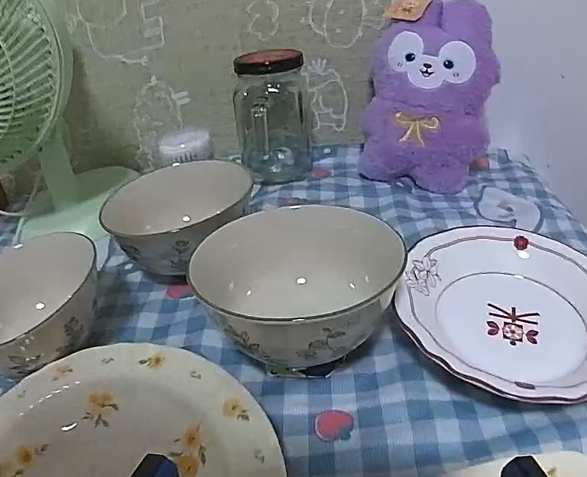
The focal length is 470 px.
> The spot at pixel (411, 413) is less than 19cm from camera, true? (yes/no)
No
